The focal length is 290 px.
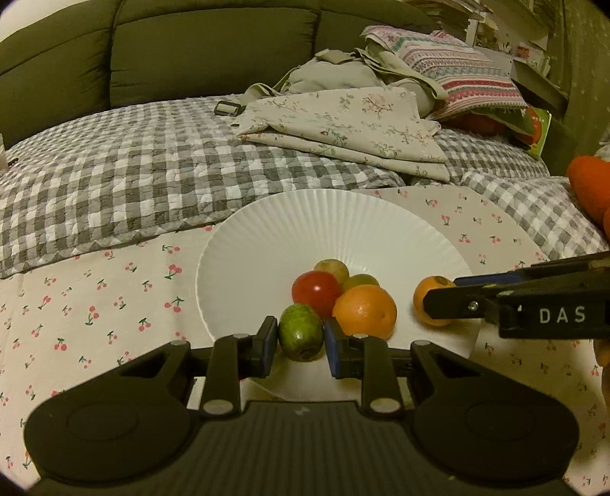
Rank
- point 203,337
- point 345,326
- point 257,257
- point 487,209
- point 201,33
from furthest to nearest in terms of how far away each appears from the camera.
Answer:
point 201,33, point 487,209, point 257,257, point 203,337, point 345,326

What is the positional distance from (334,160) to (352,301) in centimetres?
22.8

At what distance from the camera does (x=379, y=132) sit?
41.2 centimetres

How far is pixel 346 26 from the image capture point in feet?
2.115

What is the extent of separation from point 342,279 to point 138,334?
6.52 inches

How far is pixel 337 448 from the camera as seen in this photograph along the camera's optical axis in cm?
4.5

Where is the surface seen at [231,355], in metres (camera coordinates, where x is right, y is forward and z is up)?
(-0.023, 0.089, -0.033)

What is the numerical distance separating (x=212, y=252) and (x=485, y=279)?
0.196 metres

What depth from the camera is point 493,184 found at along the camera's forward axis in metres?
0.338

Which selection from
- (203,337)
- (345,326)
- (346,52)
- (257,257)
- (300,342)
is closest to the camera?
(300,342)

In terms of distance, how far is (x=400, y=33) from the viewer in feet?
1.575

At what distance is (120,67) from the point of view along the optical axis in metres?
0.516

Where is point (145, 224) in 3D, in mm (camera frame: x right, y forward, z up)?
(-159, 257, 34)

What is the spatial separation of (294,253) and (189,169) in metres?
0.155

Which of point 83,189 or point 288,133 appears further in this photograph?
point 288,133

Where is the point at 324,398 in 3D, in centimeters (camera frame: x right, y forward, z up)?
(1.2, 13.6, -7.4)

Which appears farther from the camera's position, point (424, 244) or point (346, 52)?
point (346, 52)

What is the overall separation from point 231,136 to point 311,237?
18.8cm

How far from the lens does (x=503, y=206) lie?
0.317 metres

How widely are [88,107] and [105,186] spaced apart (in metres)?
0.547

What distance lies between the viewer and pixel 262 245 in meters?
0.236

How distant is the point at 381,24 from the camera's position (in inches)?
26.34

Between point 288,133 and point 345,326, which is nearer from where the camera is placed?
point 345,326
